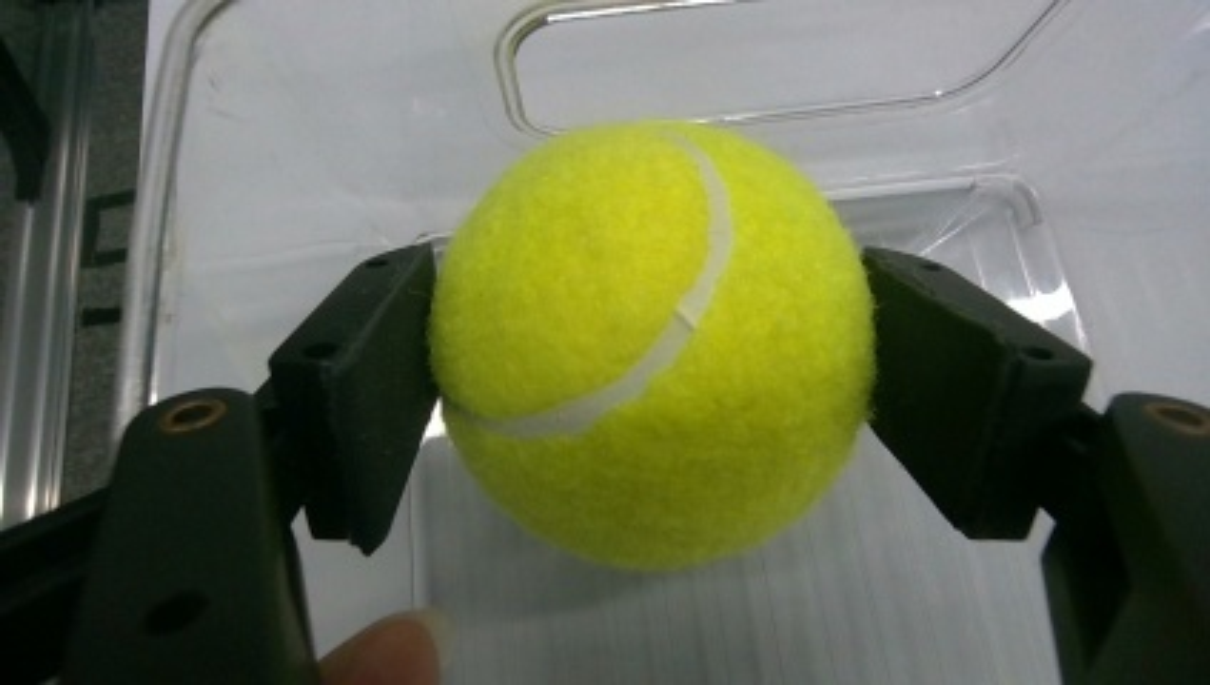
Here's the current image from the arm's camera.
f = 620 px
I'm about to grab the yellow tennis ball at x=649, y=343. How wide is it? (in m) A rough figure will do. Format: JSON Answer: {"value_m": 0.07}
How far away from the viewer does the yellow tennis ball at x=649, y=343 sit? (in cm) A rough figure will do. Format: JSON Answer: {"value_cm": 8}
